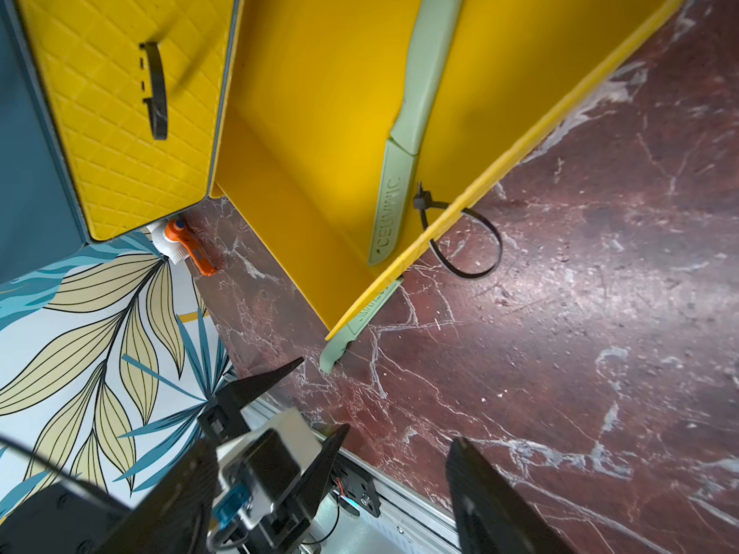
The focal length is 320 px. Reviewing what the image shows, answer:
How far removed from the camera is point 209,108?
15.1cm

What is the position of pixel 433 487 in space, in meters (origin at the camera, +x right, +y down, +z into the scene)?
(0.062, 0.199, 0.345)

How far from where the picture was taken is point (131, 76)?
0.112 m

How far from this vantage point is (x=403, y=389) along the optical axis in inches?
11.94

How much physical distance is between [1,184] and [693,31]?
246 millimetres

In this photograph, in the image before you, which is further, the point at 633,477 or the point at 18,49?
the point at 633,477

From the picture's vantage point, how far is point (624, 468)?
8.19 inches

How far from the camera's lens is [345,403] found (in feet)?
1.268

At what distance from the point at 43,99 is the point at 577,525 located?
0.366 metres

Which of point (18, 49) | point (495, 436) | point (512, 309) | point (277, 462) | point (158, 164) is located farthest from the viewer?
point (495, 436)

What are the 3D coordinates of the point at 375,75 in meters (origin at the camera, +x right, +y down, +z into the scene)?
(0.002, -0.106, 0.182)

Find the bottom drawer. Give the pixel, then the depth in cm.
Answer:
(314, 224), 23.8 cm

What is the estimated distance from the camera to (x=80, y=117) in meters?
0.109

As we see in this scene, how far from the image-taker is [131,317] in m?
0.540

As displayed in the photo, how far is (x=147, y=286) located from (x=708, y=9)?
0.691 m

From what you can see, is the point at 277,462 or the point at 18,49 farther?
the point at 277,462

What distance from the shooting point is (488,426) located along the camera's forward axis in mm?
258

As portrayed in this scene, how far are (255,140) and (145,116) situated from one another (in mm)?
122
